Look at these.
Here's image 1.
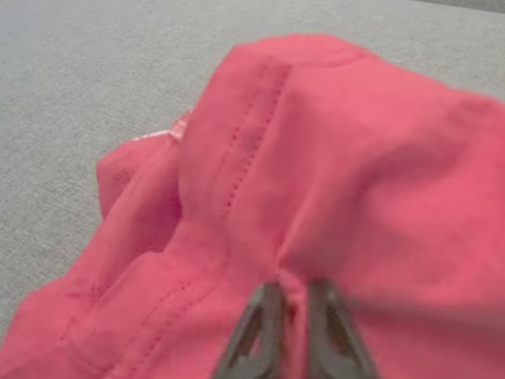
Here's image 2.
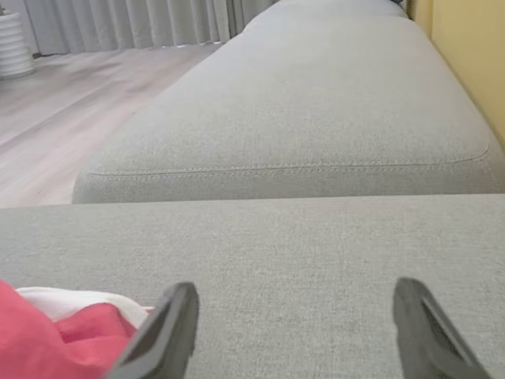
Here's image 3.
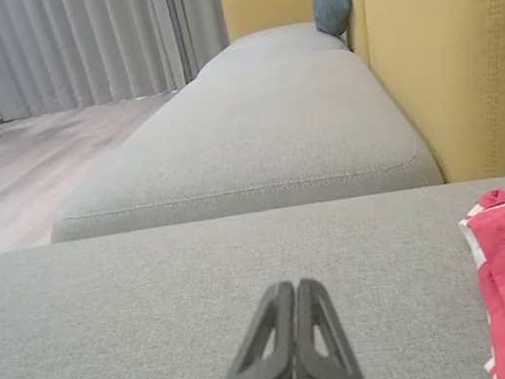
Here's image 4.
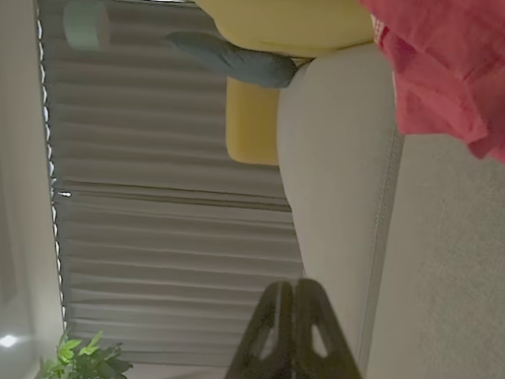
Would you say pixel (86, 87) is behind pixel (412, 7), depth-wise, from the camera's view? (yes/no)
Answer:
yes
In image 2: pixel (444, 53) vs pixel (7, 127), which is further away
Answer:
It would be pixel (7, 127).
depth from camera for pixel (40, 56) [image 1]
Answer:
The camera is 12.7 inches from pixel (40, 56).
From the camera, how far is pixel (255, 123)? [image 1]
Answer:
I'd say 4.4 inches.
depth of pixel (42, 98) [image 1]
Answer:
I'd estimate 10.9 inches.
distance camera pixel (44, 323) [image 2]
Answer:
Approximately 7.4 inches.
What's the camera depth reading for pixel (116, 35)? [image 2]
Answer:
It's 152.8 inches away.
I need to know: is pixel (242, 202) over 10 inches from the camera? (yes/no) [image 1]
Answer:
no
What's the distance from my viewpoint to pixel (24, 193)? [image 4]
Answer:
Its depth is about 155.9 inches.
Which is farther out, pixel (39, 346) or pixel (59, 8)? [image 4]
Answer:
My answer is pixel (39, 346).
